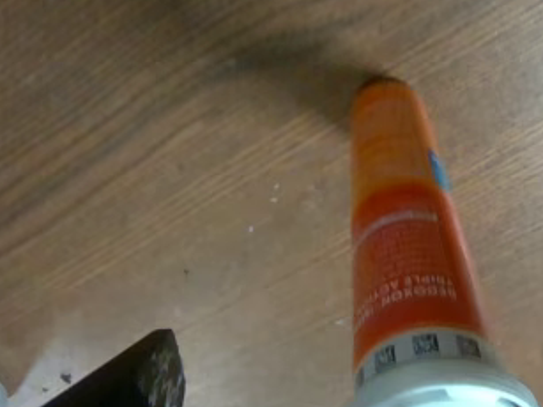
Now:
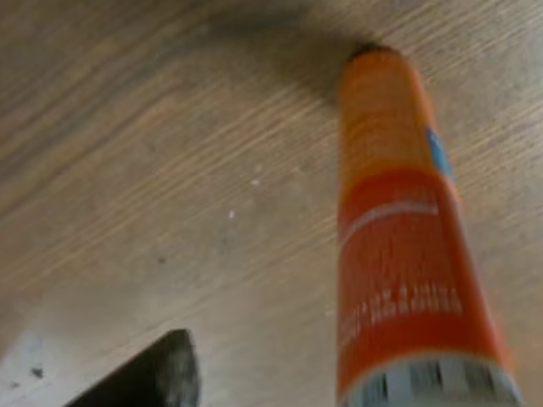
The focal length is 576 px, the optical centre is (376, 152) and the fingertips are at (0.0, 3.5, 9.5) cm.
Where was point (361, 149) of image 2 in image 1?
[371, 167]
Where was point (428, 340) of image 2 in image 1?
[429, 318]
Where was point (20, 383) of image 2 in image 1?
[49, 387]
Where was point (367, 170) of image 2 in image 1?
[376, 185]
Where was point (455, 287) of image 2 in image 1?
[451, 280]
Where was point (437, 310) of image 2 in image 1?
[436, 295]
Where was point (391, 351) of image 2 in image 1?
[398, 327]
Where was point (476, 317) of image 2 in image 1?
[469, 305]
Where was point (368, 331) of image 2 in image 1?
[379, 312]
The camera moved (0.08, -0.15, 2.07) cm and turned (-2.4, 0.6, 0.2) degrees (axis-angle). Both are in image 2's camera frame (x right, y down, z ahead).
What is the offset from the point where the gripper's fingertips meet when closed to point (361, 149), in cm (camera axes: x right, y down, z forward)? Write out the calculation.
In image 1: (371, 167)
Lens distortion: small
Corrected for the turn = (371, 167) rotated by (2.4, -0.6, -0.2) degrees = (365, 143)
Parallax in y = 143 - 149 = -6 px, too small to triangulate
Depth ≈ 13.6 cm
Right of the camera = (x - centre x) · depth / focal length = (361 - 376) · 13.6 / 576 = -0.4 cm
Down from the camera = (y - centre y) · depth / focal length = (149 - 152) · 13.6 / 576 = -0.1 cm
Offset = (right, down, depth) - fingertips = (-0.4, -0.1, 13.6) - (0.0, 3.5, 9.5) = (-0.4, -3.6, 4.1) cm
Between the fingers? no
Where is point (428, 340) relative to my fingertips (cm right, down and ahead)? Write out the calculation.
In image 1: (429, 318)
Lens distortion: small
Corrected for the turn = (429, 318) rotated by (2.4, -0.6, -0.2) degrees = (423, 292)
Parallax in y = 292 - 340 = -48 px
Pixels from centre = 292 - 152 = 140 px
Depth = (focal length · move down - pixels from centre · move ahead) / parallax = (576 · (-0.15) - 140 · 2.07) / (-48) = (-86.4 - 289.8) / (-48) = -376.2 / (-48) = 7.8 cm
Right of the camera = (x - centre x) · depth / focal length = (428 - 376) · 7.8 / 576 = 0.7 cm
Down from the camera = (y - centre y) · depth / focal length = (340 - 152) · 7.8 / 576 = 2.5 cm
Offset = (right, down, depth) - fingertips = (0.7, 2.5, 7.8) - (0.0, 3.5, 9.5) = (0.7, -1.0, -1.7) cm
Between the fingers? maybe
